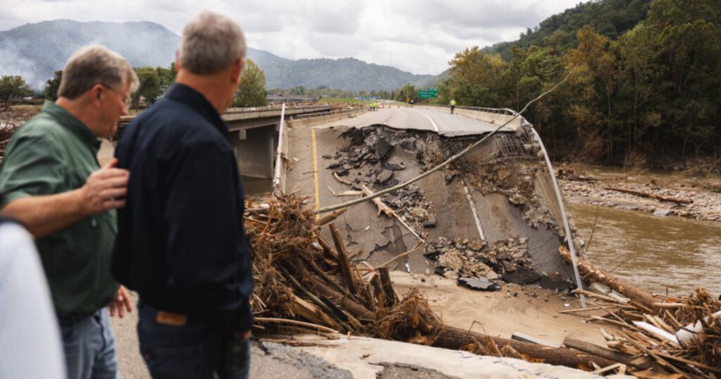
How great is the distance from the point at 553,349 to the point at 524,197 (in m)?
7.32

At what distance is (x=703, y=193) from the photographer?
3044 cm

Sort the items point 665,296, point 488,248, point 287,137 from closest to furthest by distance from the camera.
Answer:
point 665,296 < point 488,248 < point 287,137

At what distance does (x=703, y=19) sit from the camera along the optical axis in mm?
40750

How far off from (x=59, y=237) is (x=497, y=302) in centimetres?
926

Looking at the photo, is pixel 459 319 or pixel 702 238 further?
pixel 702 238

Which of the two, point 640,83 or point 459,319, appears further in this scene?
point 640,83

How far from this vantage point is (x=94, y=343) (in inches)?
91.3

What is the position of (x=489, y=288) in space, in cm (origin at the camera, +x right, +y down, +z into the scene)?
(279, 214, 1073)

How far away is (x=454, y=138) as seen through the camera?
14922 mm

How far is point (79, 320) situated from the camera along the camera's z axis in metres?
2.22

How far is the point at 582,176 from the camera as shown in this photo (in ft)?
125

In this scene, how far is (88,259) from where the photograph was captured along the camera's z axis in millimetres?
2191

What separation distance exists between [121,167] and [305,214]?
15.9 ft

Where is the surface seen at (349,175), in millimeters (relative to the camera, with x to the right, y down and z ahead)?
(-324, -397, 14359)

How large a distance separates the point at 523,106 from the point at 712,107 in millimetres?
16694

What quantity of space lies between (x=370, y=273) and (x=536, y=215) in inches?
276

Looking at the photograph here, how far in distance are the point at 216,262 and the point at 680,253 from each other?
21.8 meters

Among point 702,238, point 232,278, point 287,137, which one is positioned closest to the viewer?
point 232,278

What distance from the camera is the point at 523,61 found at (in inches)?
2226

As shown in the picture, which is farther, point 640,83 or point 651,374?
point 640,83

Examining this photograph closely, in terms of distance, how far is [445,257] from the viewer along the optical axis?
11.8 m

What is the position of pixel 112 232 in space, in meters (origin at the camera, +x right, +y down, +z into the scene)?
(-1.17, 0.20, 2.33)
